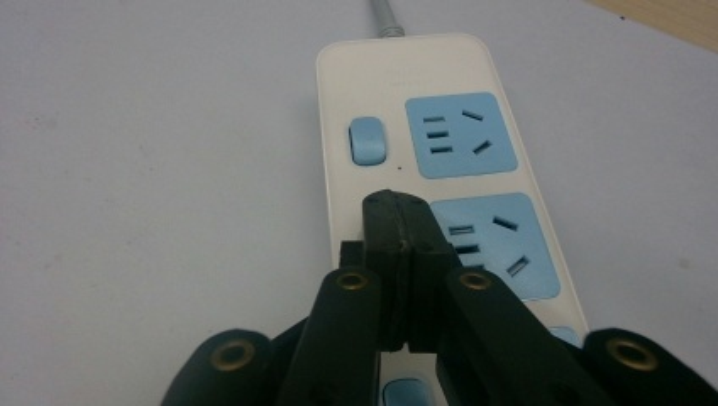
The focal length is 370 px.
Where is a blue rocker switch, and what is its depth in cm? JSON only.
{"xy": [366, 141], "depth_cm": 12.5}
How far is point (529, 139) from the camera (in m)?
0.165
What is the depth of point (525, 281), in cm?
10.8
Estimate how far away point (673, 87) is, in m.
0.180
